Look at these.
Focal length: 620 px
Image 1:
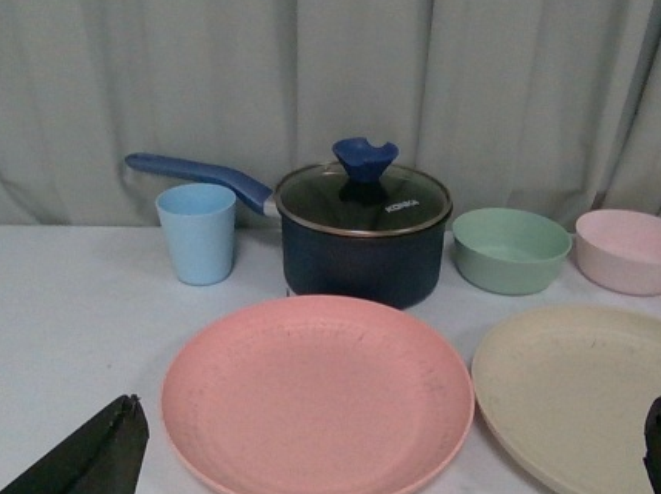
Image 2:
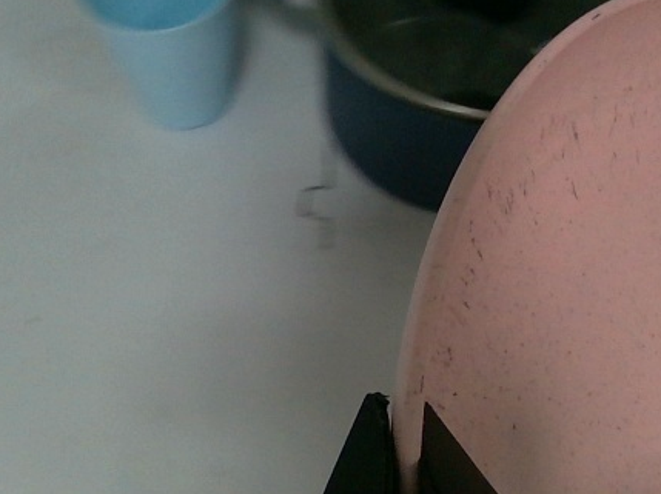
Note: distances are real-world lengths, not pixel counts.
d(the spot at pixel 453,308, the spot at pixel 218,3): 23.5 centimetres
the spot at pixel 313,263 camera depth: 32.3 centimetres
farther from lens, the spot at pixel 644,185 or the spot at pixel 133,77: the spot at pixel 133,77
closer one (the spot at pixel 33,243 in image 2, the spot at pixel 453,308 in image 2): the spot at pixel 453,308 in image 2
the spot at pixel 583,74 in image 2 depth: 14.0 centimetres
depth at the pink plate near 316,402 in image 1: 46.5 centimetres
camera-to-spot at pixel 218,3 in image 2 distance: 29.8 centimetres
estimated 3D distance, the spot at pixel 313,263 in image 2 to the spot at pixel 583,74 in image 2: 20.1 centimetres
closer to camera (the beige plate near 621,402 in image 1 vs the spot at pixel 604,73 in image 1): the beige plate near 621,402 in image 1
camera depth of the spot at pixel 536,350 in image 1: 51.7 centimetres
